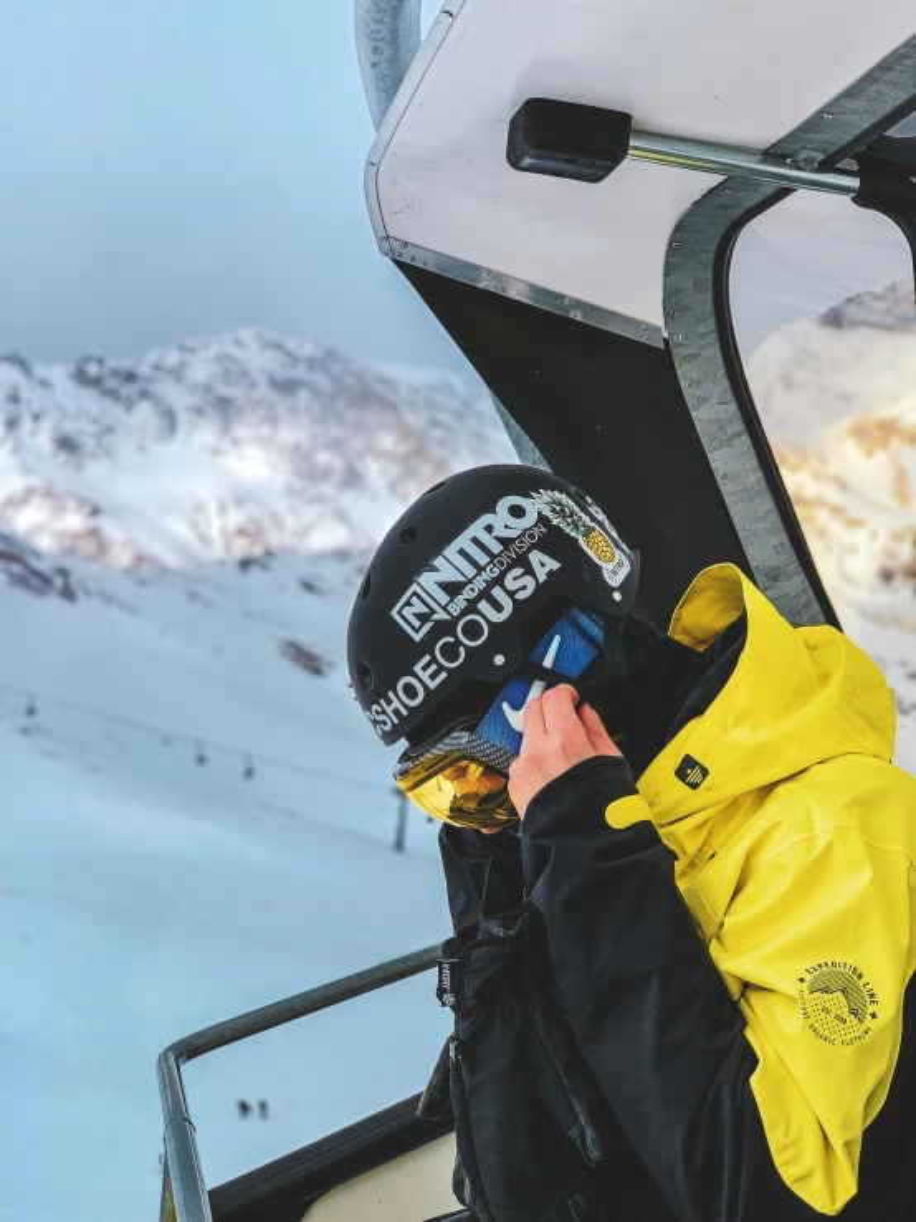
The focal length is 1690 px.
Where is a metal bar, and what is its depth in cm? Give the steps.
Location: (301, 1006)
Opposite edges: (166, 1055), (437, 953)
Apparent size = √((437 - 166)² + (1055 - 953)²) = 290 px
Actual size ≈ 34.5 cm
Depth = focal length · actual size / apparent size = 1690 · 34.5 / 290 = 201.1 cm
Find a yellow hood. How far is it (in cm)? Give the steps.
Location: (764, 710)
Opposite edges: (665, 839), (827, 627)
Apparent size = √((827 - 665)² + (839 - 627)²) = 267 px
Actual size ≈ 21.5 cm
Depth = focal length · actual size / apparent size = 1690 · 21.5 / 267 = 136.1 cm
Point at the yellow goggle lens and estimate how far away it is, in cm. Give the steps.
Location: (460, 791)
Opposite edges: (397, 778), (515, 812)
Apparent size = √((515 - 397)² + (812 - 778)²) = 123 px
Actual size ≈ 10.7 cm
Depth = focal length · actual size / apparent size = 1690 · 10.7 / 123 = 147.0 cm
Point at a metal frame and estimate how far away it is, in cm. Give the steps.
Location: (743, 162)
Opposite edges: (630, 144), (858, 181)
Apparent size = √((858 - 630)² + (181 - 144)²) = 231 px
Actual size ≈ 24.4 cm
Depth = focal length · actual size / apparent size = 1690 · 24.4 / 231 = 178.5 cm
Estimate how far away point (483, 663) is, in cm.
142.0
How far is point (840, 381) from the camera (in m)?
2.08
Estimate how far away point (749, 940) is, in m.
1.28
